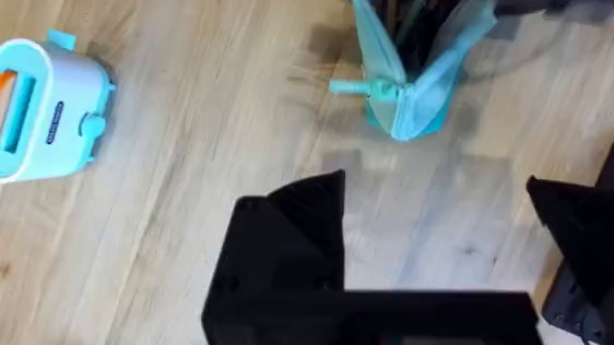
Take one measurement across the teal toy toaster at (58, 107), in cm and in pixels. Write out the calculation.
Physical size ≈ 15.2 cm
Opposite edges: (58, 31), (58, 176)
Size in the image = 176 − 31 = 145 px
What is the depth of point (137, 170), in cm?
45.2
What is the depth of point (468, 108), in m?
0.408
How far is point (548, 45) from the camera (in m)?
0.397
